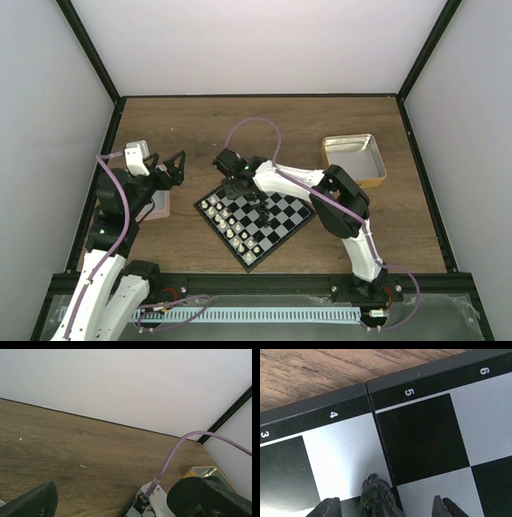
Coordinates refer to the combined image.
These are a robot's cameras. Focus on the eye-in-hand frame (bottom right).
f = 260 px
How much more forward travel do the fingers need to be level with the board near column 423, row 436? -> 0.9 in
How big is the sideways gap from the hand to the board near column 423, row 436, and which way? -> right: 0.6 in
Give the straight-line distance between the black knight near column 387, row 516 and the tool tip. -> 0.3 in
